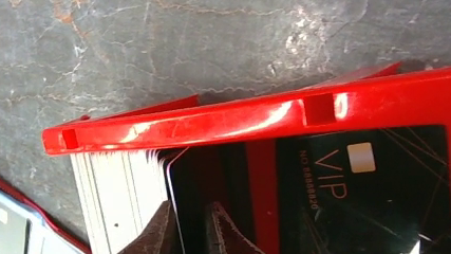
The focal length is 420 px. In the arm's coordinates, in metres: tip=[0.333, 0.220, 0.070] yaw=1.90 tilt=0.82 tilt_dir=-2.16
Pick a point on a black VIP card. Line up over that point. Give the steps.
Black VIP card: at (364, 195)
Spot straight below the gripper: (189, 209)
Error right in the image ≈ 0.051 m
Error up in the image ≈ 0.001 m
Image right, in the arm's axes = (cos(yaw), sin(yaw)) = (cos(1.90), sin(1.90)) = (-0.323, 0.946)
Image up, in the arm's axes = (-sin(yaw), cos(yaw)) = (-0.946, -0.323)
Move = error right × image right + error up × image up = 0.051 × (-0.323, 0.946) + 0.001 × (-0.946, -0.323) = (-0.017, 0.048) m
New position = tip + move = (0.333, 0.220) + (-0.017, 0.048) = (0.316, 0.268) m
Distance to move = √((-0.017)² + 0.048²) = 0.051 m
Lined up before moving (within 0.02 m)? 0.051 ≥ 0.02, so no
